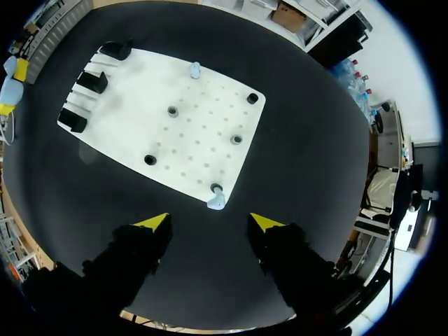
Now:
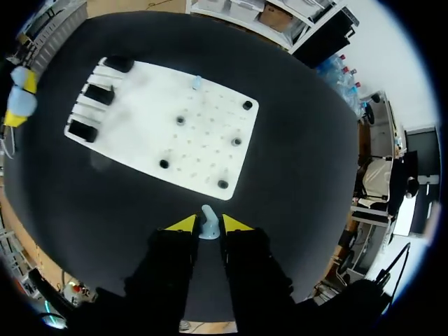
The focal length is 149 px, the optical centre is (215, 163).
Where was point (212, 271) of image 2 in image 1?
[199, 280]
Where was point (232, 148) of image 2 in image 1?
[231, 147]
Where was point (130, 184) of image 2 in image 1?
[115, 179]
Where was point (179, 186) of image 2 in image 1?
[167, 186]
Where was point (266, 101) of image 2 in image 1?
[273, 95]
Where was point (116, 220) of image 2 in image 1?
[100, 217]
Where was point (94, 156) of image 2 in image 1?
[82, 147]
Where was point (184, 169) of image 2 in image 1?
[173, 167]
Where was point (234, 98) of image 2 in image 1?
[237, 90]
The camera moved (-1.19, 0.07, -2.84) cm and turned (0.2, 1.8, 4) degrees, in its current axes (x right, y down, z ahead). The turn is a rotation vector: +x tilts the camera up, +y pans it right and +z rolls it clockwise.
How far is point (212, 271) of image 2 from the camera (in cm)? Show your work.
In image 1: (199, 280)
Lens distortion: too large to triangulate
Depth by eye: about 20.2 cm
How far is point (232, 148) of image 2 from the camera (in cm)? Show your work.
In image 1: (231, 147)
Lens distortion: small
Corrected for the turn = (231, 147) rotated by (-0.2, -1.8, -4) degrees = (225, 147)
Shift in x = 225 - 232 = -7 px, too small to triangulate
Depth by eye: about 20.5 cm
